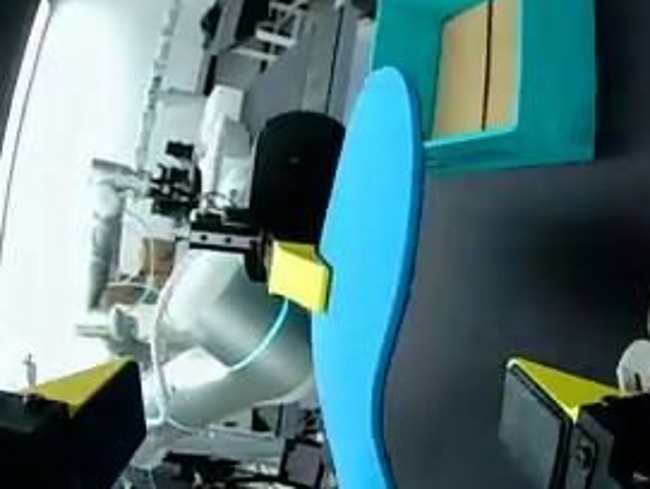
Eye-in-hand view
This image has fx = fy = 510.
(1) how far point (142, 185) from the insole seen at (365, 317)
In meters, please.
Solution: about 1.603 meters
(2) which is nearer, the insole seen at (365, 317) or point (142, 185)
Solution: the insole seen at (365, 317)
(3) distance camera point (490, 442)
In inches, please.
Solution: about 24.8 inches
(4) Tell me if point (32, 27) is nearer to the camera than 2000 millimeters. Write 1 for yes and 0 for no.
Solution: 0
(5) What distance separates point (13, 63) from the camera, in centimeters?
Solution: about 395.7 centimeters
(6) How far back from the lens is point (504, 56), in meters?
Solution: about 0.685 meters
